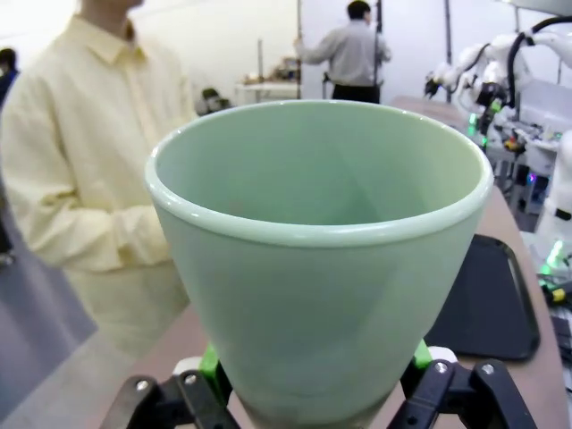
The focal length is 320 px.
Q: Measured from the camera, is point (290,415) farther than point (222,42)?
A: no
Q: Measured from the camera, is point (452,387) farther than the mint cup located at (313,260)?
A: yes
Q: Measured from the camera, is point (420,323) farther than point (46,347)?
A: no
Q: Measured from the camera, is point (271,147) farther than point (62,248)?
A: no
